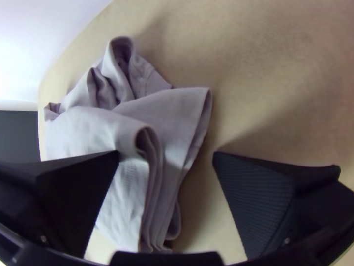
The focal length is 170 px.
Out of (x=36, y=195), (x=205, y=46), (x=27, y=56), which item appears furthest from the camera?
(x=27, y=56)

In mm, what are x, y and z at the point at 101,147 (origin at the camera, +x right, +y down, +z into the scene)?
(-55, 12, 116)

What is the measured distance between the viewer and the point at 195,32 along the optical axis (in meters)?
0.119

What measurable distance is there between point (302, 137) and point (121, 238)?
15.7cm

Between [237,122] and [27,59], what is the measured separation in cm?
53.3

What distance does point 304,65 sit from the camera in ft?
0.255

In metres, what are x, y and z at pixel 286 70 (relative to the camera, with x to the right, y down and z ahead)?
(0.071, -0.037, 0.086)

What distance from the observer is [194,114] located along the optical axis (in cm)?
10.8

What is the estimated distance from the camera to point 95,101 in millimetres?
155

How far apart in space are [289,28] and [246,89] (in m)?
0.055

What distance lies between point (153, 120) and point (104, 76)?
7.7cm

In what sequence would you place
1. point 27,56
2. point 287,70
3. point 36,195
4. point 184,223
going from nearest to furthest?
point 36,195 → point 287,70 → point 184,223 → point 27,56

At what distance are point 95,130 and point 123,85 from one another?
45 mm

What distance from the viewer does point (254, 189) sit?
6.9cm

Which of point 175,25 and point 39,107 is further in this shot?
point 39,107

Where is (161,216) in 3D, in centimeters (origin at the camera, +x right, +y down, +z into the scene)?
(-1.0, 6.4, 11.8)

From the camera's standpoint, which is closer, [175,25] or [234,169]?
[234,169]

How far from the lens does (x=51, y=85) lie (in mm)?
369

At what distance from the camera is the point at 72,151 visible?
14.2cm

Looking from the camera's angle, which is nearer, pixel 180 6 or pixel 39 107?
pixel 180 6

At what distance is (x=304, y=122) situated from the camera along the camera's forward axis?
0.083 metres

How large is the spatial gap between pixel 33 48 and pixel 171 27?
15.45 inches

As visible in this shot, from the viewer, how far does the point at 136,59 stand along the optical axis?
0.431 ft
